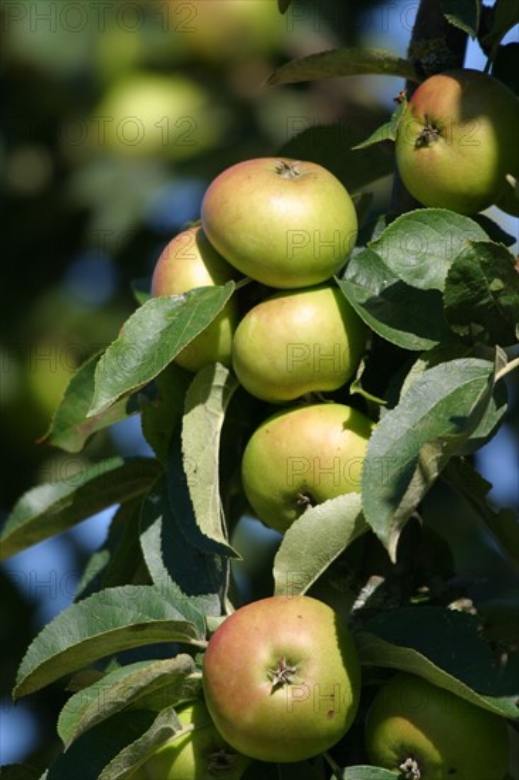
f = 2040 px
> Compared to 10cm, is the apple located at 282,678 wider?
no
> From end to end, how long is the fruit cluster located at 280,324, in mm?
Maybe 161mm.
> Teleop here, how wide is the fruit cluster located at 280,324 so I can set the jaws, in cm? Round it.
The fruit cluster located at 280,324: about 8cm.
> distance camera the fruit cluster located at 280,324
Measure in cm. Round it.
Estimated at 93cm.
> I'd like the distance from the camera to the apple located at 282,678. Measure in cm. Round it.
Its depth is about 86cm.
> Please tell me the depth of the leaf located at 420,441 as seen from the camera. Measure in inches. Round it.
Estimated at 34in.
